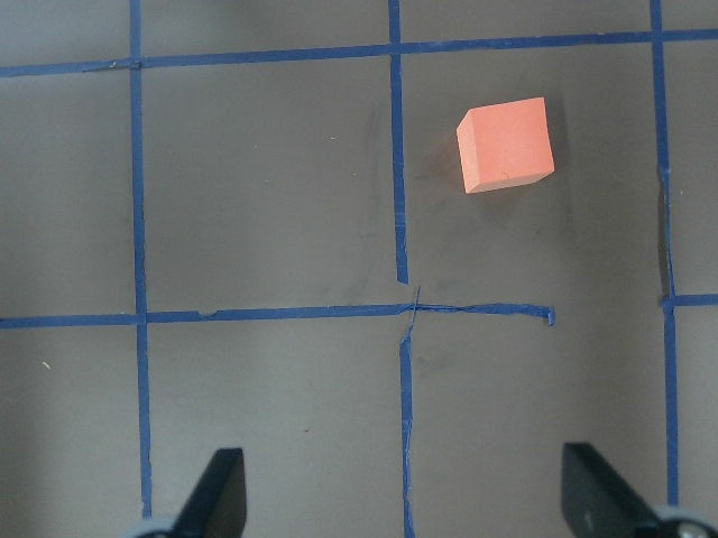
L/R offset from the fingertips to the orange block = 10 cm to the right
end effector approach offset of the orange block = 26 cm
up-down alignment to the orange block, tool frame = 13 cm up
